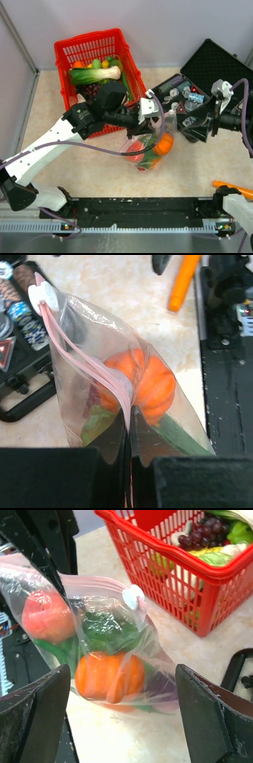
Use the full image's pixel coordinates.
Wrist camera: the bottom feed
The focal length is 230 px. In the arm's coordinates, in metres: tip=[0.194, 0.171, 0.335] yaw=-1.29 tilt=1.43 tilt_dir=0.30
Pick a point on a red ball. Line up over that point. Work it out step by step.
Red ball: pixel (46, 615)
Spot straight below the gripper: (152, 740)
Error right in the image: about -0.093 m
Error up in the image: about 0.090 m
Image right, in the arm's axes = (cos(yaw), sin(yaw)) = (cos(-1.29), sin(-1.29)) = (0.277, -0.961)
Image up, in the arm's axes = (-sin(yaw), cos(yaw)) = (0.961, 0.277)
Move = error right * image right + error up * image up = -0.093 * (0.277, -0.961) + 0.090 * (0.961, 0.277) = (0.061, 0.114) m
Target = tip + move = (0.194, 0.171) + (0.061, 0.114) = (0.255, 0.285) m
Distance to move = sqrt(0.061^2 + 0.114^2) = 0.129 m
Lined up already (within 0.02 m)? 0.129 >= 0.02, so no
